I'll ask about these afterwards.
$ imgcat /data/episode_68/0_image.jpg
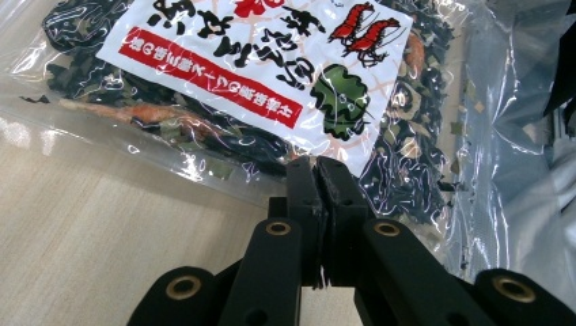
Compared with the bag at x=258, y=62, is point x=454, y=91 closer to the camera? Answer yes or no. No.
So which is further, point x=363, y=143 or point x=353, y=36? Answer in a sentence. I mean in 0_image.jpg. Of point x=363, y=143 and point x=353, y=36, the one with the larger depth is point x=353, y=36.
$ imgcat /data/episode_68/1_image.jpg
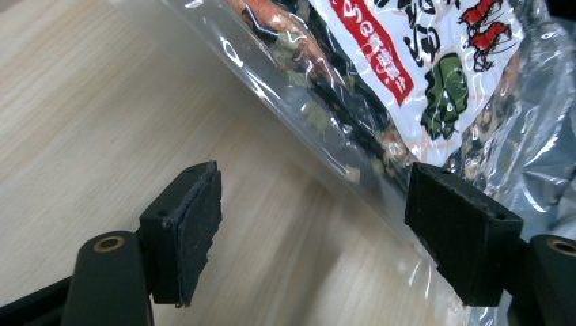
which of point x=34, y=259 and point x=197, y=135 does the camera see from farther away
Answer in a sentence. Of point x=34, y=259 and point x=197, y=135, the one with the larger depth is point x=197, y=135.
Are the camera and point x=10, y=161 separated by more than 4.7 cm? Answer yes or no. Yes.
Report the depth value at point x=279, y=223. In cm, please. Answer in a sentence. From the look of it, point x=279, y=223 is 12.5 cm from the camera.
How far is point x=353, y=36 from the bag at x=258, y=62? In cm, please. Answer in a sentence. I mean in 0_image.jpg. The straight-line distance between point x=353, y=36 and the bag at x=258, y=62 is 5.2 cm.
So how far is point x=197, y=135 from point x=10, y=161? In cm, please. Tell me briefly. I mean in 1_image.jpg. Between point x=197, y=135 and point x=10, y=161, the distance is 6.6 cm.
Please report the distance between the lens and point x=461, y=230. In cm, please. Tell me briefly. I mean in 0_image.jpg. The camera depth at point x=461, y=230 is 12.5 cm.
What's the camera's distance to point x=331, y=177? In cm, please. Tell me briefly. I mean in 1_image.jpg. From the lens, point x=331, y=177 is about 13.9 cm away.
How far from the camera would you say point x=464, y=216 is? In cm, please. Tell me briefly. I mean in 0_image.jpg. From the lens, point x=464, y=216 is about 12.7 cm away.
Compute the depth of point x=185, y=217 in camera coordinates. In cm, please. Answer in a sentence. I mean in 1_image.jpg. The estimated depth of point x=185, y=217 from the camera is 6.8 cm.
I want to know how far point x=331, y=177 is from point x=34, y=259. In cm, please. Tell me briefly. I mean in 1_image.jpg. The 3D distance between point x=331, y=177 and point x=34, y=259 comes to 11.5 cm.
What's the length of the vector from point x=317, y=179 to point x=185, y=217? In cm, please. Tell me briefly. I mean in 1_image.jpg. Straight-line distance, point x=317, y=179 to point x=185, y=217: 7.9 cm.
